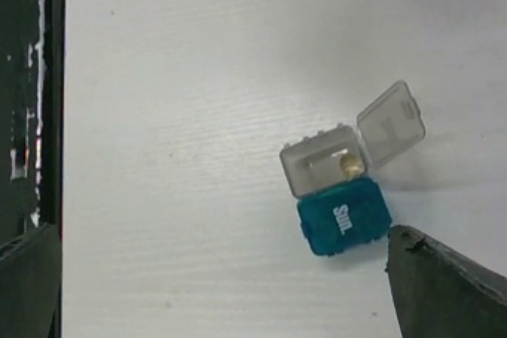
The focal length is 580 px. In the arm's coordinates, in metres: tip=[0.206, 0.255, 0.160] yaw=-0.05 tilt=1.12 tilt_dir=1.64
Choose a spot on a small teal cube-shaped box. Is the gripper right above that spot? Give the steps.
Small teal cube-shaped box: pixel (347, 215)
Going straight down, the gripper lands at: (300, 266)
Gap right in the picture ≈ 0.026 m
Gap up in the picture ≈ 0.022 m
Picture right, in the arm's axes = (cos(yaw), sin(yaw)) = (cos(-0.05), sin(-0.05)) = (0.999, -0.050)
Picture up, in the arm's axes = (-sin(yaw), cos(yaw)) = (0.050, 0.999)
Move = gap right × picture right + gap up × picture up = 0.026 × (0.999, -0.050) + 0.022 × (0.050, 0.999) = (0.027, 0.021) m
Goal = tip + move = (0.206, 0.255) + (0.027, 0.021) = (0.233, 0.276) m
Distance to move = √(0.027² + 0.021²) = 0.034 m
Lined up (within 0.02 m)? 0.034 ≥ 0.02, so no
